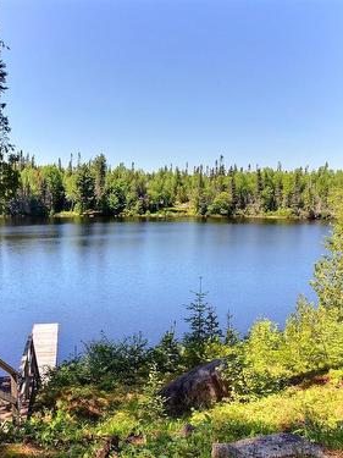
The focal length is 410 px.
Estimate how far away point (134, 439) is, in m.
4.938
